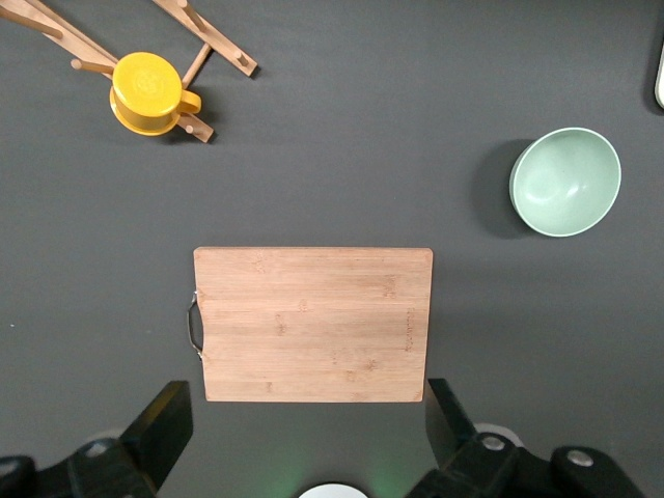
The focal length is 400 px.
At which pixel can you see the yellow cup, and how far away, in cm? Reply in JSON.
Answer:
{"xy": [150, 94], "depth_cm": 41.9}

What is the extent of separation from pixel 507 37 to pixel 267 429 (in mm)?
653

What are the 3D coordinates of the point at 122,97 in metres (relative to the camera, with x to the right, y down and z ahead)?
(-0.217, -0.160, 0.408)

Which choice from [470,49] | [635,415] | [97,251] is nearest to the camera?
[470,49]

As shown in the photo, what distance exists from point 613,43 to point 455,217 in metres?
0.290

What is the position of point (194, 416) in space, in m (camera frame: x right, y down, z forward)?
(-0.221, 0.257, 0.629)

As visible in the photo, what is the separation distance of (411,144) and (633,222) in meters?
0.335

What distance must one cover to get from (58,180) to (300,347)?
0.404 metres

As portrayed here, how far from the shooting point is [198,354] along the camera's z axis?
1.961ft

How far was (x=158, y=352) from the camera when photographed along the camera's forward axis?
0.602 meters

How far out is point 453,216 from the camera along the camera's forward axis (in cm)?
55.7

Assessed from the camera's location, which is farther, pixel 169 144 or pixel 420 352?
pixel 420 352

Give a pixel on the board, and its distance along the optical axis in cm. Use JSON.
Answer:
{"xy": [314, 323], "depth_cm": 57.9}

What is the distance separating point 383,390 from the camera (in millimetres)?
607

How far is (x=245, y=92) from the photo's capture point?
0.516 meters

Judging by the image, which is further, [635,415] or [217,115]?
[635,415]

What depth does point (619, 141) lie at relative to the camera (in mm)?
535

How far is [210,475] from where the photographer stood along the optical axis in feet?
2.147

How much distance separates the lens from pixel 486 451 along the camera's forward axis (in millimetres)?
101

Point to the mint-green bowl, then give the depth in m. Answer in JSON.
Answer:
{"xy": [564, 182], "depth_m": 0.536}
